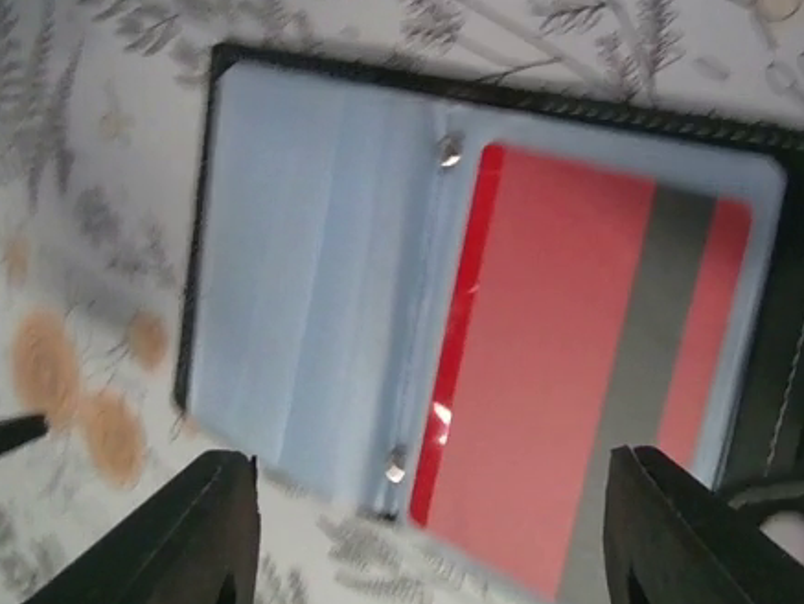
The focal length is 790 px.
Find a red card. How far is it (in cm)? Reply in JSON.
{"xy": [602, 255], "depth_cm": 14.8}
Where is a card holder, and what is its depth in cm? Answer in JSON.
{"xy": [516, 277], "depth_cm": 15.8}
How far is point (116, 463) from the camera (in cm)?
24.8
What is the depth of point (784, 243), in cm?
13.2
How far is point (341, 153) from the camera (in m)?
0.190
